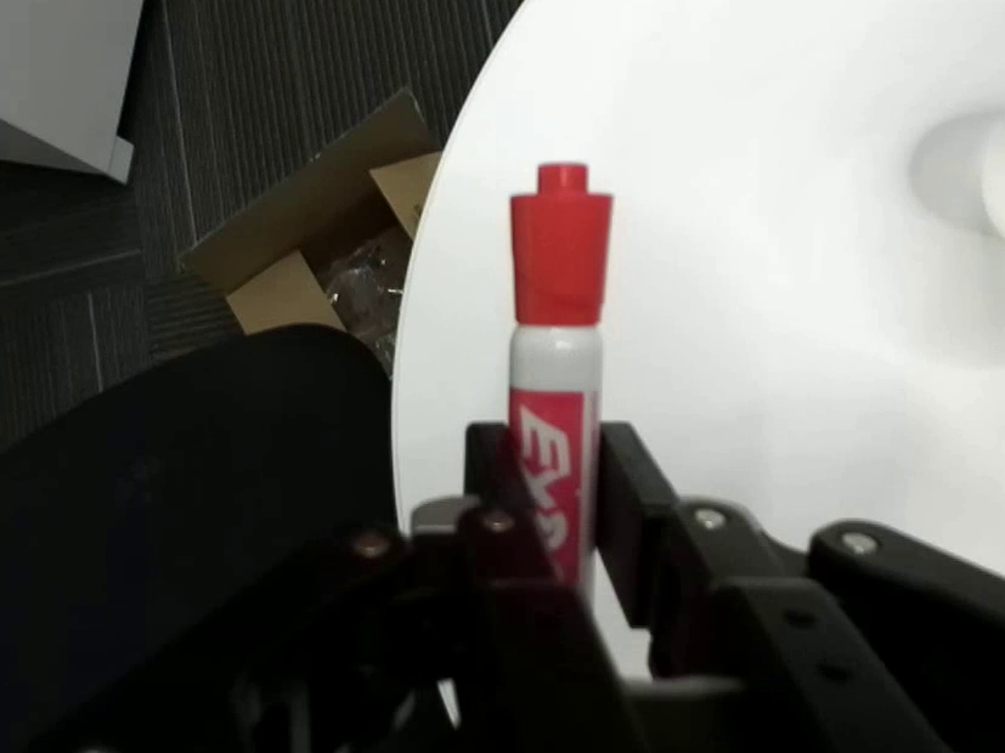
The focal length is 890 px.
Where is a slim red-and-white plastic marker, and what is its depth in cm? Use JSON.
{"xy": [559, 215], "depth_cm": 15.0}
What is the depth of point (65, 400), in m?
1.201
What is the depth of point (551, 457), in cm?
15.6
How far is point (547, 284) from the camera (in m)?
0.153
